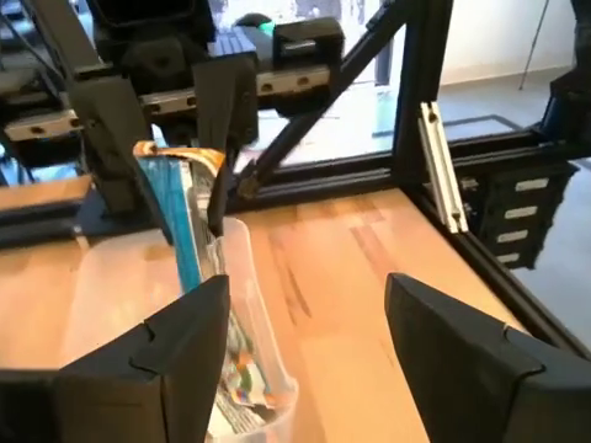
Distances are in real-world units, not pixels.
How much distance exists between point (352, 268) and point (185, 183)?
0.932 feet

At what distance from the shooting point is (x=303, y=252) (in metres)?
0.44

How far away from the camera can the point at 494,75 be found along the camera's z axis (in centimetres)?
332.1

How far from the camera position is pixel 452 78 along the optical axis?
3.26 metres

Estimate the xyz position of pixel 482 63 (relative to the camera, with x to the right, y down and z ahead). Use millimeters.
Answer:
(1442, -1231, 3235)

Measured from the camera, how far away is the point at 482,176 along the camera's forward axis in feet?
1.84

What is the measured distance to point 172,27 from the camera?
0.633ft

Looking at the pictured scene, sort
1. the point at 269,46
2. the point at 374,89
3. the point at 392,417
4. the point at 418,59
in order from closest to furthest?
the point at 269,46 → the point at 392,417 → the point at 418,59 → the point at 374,89

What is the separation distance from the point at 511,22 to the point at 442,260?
3380 mm

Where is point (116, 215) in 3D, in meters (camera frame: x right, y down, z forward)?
(-0.219, -0.007, 0.470)

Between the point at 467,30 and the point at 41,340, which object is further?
the point at 467,30

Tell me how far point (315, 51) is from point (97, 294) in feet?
1.07

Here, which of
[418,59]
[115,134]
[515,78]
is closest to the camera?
[115,134]

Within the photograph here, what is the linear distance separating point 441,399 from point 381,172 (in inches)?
18.79

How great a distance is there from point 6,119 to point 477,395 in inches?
8.71

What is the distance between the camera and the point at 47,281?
0.41 m

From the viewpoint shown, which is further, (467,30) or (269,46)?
(467,30)

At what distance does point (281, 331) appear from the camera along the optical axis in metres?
0.35

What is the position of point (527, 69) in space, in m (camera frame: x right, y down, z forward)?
(1.827, -1.204, 3.319)

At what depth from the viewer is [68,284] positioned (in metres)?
0.41

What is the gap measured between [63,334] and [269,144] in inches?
11.83

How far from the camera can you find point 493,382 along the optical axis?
6.4 centimetres

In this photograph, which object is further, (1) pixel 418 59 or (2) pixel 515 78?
(2) pixel 515 78
